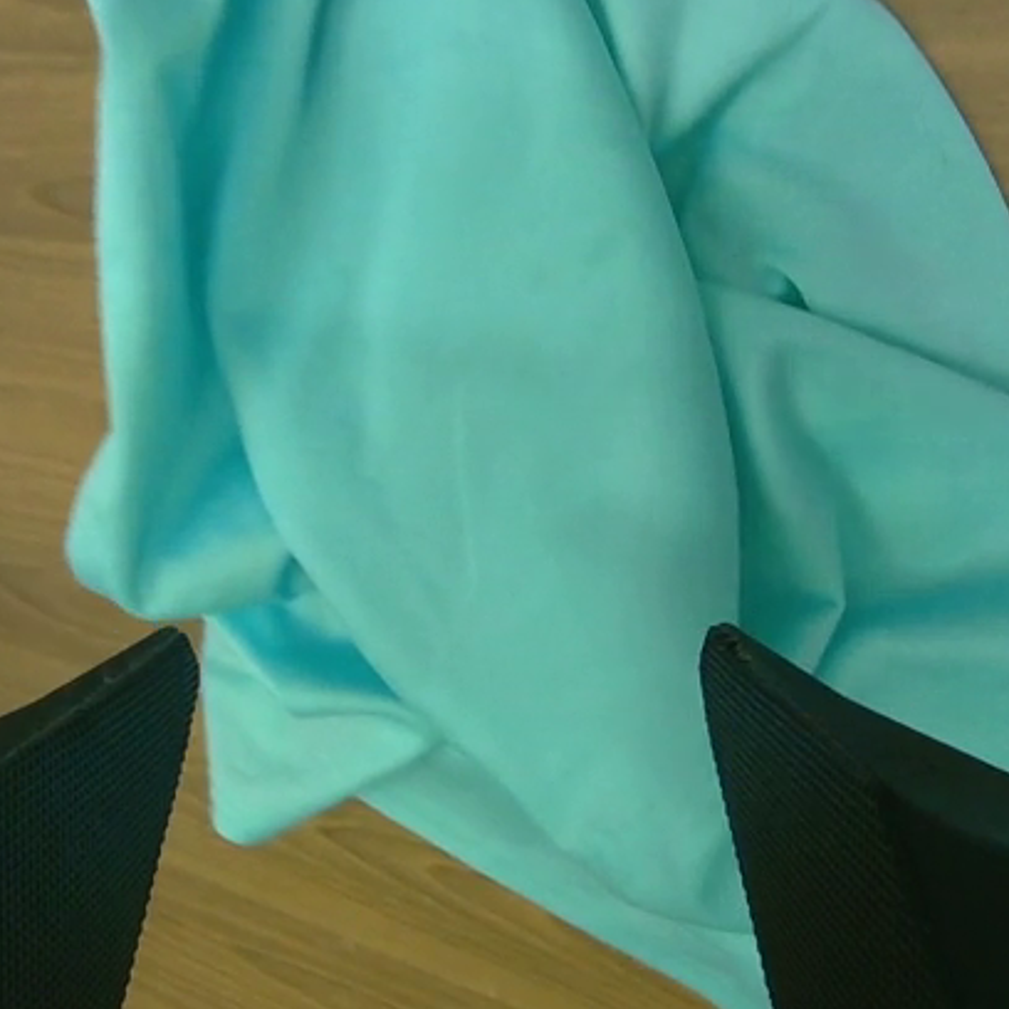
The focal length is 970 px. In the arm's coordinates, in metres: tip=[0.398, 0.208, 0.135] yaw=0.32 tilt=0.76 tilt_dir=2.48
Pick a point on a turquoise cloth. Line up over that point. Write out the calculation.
Turquoise cloth: at (570, 302)
Where the gripper would land: (632, 514)
Error right in the image ≈ -0.016 m
Error up in the image ≈ 0.047 m
Image right, in the arm's axes = (cos(yaw), sin(yaw)) = (cos(0.32), sin(0.32)) = (0.949, 0.315)
Image up, in the arm's axes = (-sin(yaw), cos(yaw)) = (-0.315, 0.949)
Move = error right × image right + error up × image up = -0.016 × (0.949, 0.315) + 0.047 × (-0.315, 0.949) = (-0.030, 0.040) m
Target = tip + move = (0.398, 0.208) + (-0.030, 0.040) = (0.368, 0.248) m
Distance to move = √((-0.030)² + 0.040²) = 0.050 m
Lined up before moving (within 0.02 m)? 0.050 ≥ 0.02, so no
